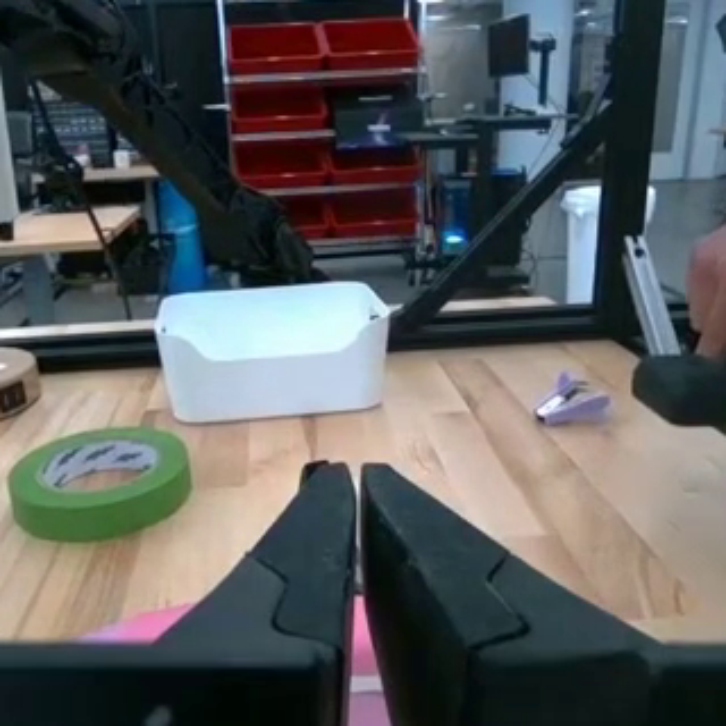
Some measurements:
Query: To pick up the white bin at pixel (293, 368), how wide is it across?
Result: 18.3 cm
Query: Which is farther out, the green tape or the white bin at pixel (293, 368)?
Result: the white bin
